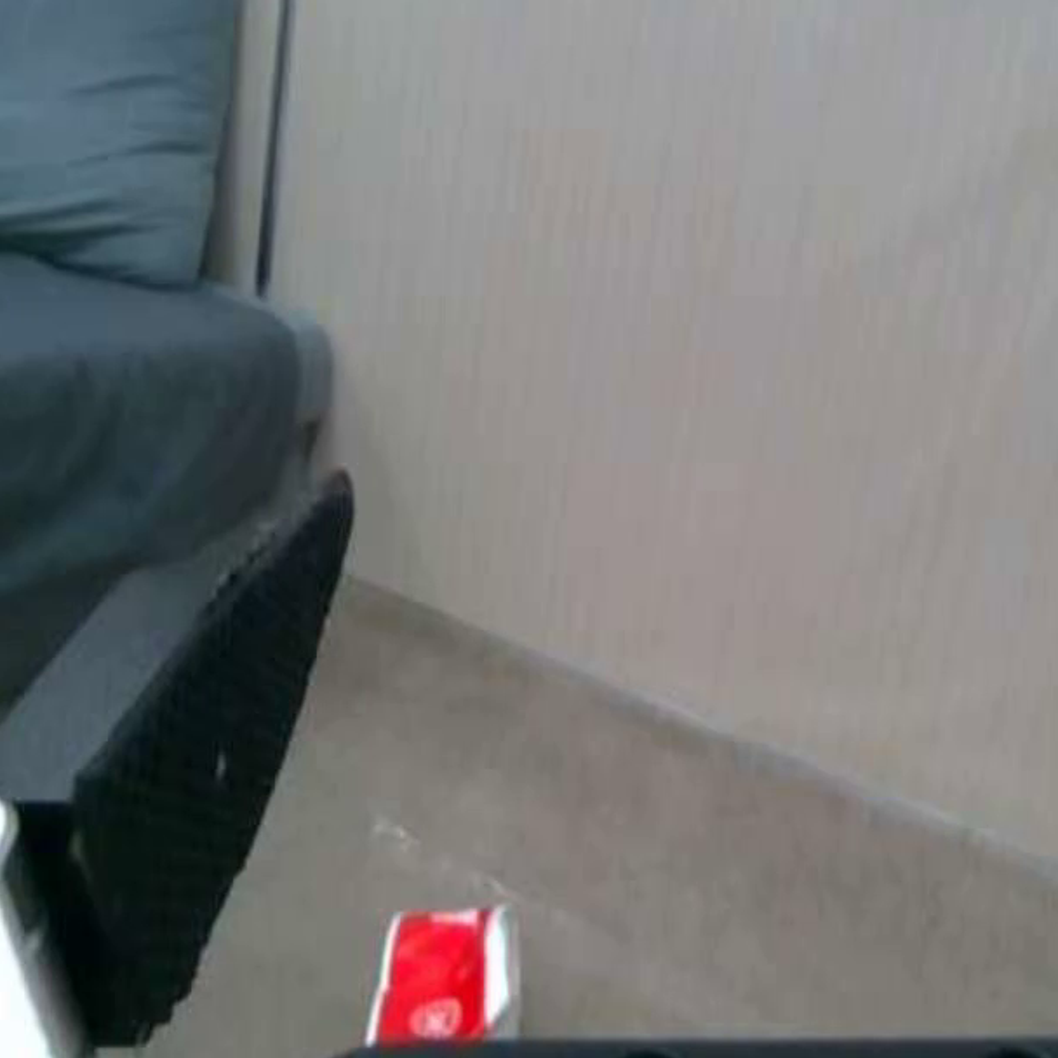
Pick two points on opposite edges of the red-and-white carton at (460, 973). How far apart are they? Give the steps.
Real size ≈ 10.8 cm
Edge pixels: (376, 978), (519, 970)
Size in the image = √((519 − 376)² + (978 − 970)²) = 143 px
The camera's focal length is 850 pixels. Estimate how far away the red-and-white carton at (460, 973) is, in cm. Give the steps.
Depth = focal length × real size ÷ size in the image = 850 × 10.8 ÷ 143 = 64.2 cm
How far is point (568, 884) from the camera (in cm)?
86.5
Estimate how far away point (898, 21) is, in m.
1.02
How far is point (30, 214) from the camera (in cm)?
105.1
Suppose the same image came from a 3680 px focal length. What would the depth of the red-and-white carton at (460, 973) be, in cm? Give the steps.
Depth = focal length × real size ÷ size in the image = 3680 × 10.8 ÷ 143 = 277.9 cm
